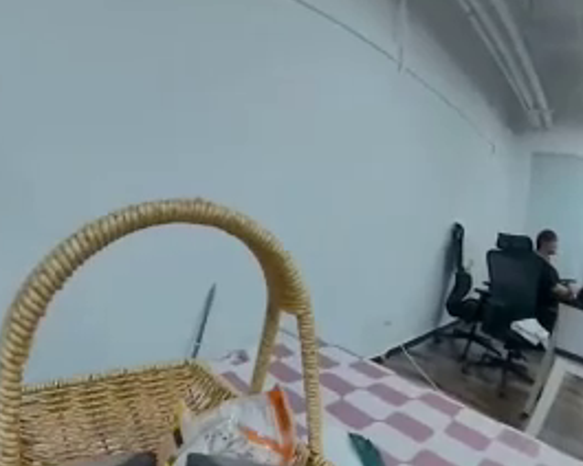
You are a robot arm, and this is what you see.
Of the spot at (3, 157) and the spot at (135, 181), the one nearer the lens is the spot at (3, 157).
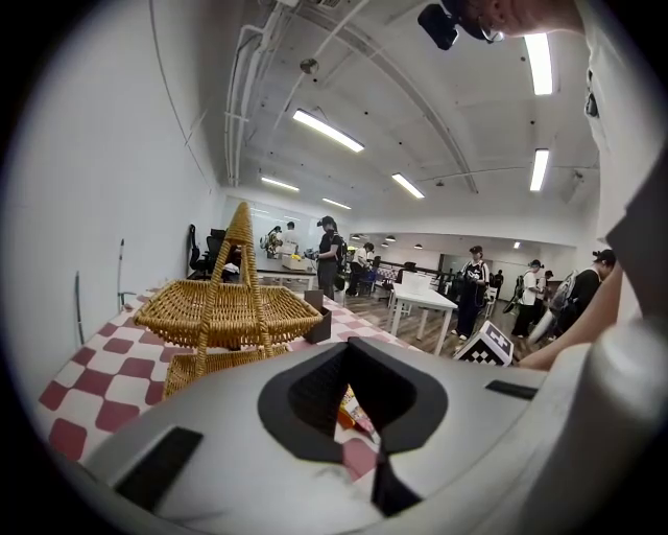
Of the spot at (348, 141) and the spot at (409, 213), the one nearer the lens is the spot at (348, 141).
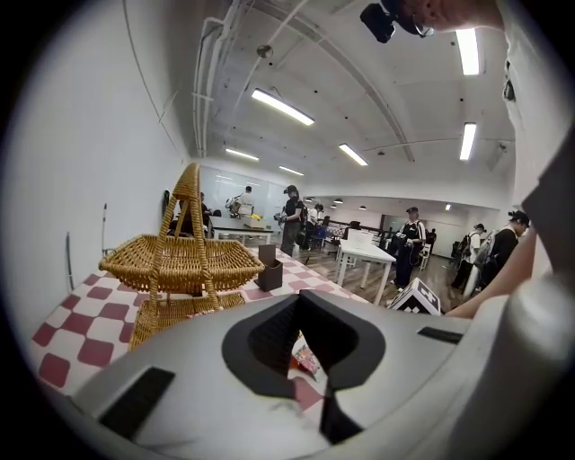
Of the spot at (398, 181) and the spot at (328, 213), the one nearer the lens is the spot at (398, 181).
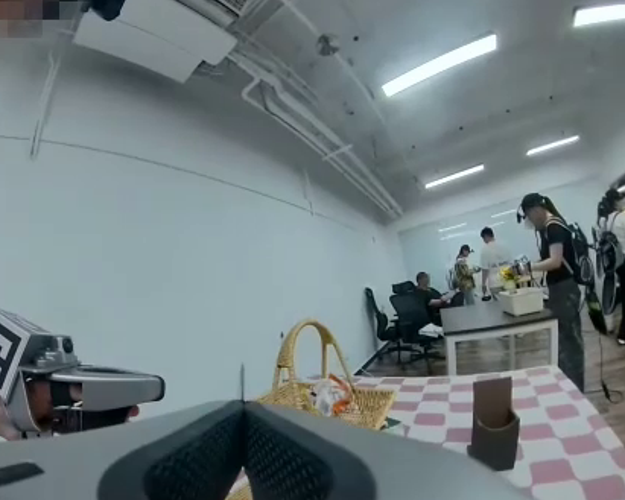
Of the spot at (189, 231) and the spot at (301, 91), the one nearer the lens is the spot at (189, 231).
